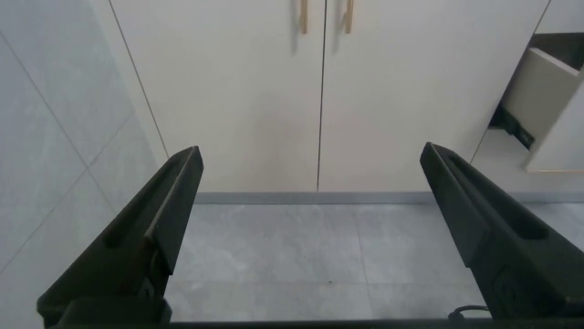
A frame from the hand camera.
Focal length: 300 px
Prompt: What's the spatial distance between the surface at [48, 81] and the surface at [272, 275] in centimetres? Roughly is fine. Number only.
Response: 66

Prompt: Range to the surface at [312, 79] in centimetres? Roughly is fine. Number only.
Response: 65

Prompt: Estimate the distance from the camera to the surface at [411, 161]. [centimetres] Roughly is fine. Number only.
Response: 81

